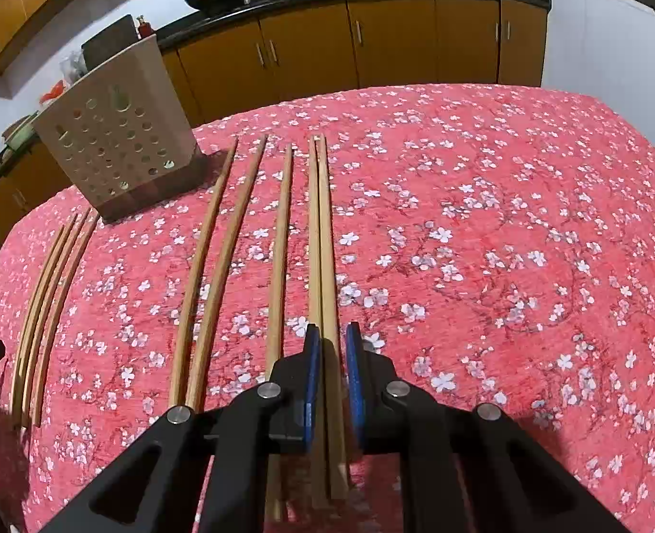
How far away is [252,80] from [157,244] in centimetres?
121.5

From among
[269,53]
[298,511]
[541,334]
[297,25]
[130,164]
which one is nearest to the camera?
[298,511]

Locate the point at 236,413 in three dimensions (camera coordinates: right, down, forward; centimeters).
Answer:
(-2.4, 3.9, 6.9)

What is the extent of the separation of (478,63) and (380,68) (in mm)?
543

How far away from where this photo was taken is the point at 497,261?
146 millimetres

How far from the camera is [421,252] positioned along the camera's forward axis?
160 mm

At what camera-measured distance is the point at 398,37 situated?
1.00 meters

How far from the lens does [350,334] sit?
111 mm

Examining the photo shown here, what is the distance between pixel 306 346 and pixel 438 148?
19.9 centimetres

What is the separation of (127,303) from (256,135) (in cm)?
20.5

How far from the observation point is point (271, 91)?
3.787 ft

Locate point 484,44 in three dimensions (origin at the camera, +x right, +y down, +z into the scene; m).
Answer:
(0.786, -1.107, 1.009)

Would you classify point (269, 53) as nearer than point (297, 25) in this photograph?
No

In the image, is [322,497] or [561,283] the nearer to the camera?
[322,497]

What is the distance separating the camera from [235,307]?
0.520ft

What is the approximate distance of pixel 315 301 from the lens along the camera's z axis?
0.496 ft

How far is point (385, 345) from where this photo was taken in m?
0.13

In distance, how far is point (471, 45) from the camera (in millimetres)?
1020

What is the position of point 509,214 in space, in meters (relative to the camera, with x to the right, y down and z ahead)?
(0.119, -0.033, 0.165)

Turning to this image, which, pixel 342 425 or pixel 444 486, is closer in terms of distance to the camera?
pixel 444 486

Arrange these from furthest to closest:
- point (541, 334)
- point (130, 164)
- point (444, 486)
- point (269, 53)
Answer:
1. point (269, 53)
2. point (130, 164)
3. point (541, 334)
4. point (444, 486)

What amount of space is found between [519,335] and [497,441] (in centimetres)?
8.3

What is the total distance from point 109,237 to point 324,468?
267 millimetres
